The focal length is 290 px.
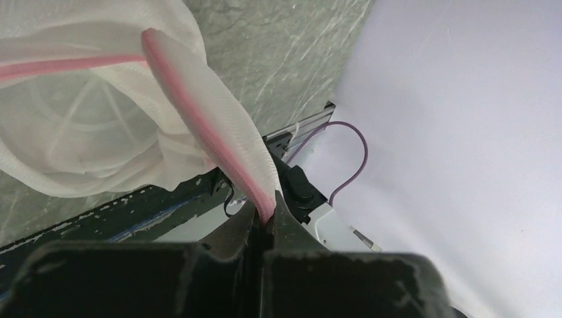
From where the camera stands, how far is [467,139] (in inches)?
21.86

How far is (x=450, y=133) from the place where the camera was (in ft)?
1.872

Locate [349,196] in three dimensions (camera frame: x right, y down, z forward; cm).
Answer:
(18.5, 9.5, 76.5)

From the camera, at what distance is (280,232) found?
0.285 feet

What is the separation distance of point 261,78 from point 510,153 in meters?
0.481

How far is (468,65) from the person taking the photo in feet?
1.696

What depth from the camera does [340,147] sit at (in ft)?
2.403

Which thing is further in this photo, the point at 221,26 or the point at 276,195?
the point at 221,26

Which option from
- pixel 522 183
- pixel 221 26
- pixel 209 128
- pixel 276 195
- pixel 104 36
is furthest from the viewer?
pixel 522 183

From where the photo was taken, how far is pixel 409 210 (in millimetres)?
675

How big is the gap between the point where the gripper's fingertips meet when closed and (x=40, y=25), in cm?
16.3

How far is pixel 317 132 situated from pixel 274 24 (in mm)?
396

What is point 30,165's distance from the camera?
0.212 metres

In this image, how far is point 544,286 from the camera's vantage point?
569 mm

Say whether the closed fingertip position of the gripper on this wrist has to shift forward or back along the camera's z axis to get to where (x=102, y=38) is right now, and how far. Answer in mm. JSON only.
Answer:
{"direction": "forward", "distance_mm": 35}

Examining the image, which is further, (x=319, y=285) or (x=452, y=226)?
(x=452, y=226)

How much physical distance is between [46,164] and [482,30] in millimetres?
638

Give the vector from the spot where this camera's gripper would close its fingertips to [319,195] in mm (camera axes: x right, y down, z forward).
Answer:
(69, 38, 307)

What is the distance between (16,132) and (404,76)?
607mm

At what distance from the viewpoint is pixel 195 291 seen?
0.034 metres

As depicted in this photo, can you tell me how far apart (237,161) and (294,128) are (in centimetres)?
48.1

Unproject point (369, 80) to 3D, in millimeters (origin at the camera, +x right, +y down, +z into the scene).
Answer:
(198, -178, 632)

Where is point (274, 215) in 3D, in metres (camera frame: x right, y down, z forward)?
(-0.002, 0.020, 0.103)

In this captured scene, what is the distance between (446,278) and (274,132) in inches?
21.69

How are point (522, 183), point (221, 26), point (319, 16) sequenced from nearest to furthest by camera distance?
point (221, 26) < point (319, 16) < point (522, 183)

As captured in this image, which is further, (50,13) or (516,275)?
(516,275)

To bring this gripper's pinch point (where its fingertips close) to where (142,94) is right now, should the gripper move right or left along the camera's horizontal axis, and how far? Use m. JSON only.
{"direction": "left", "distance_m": 0.097}
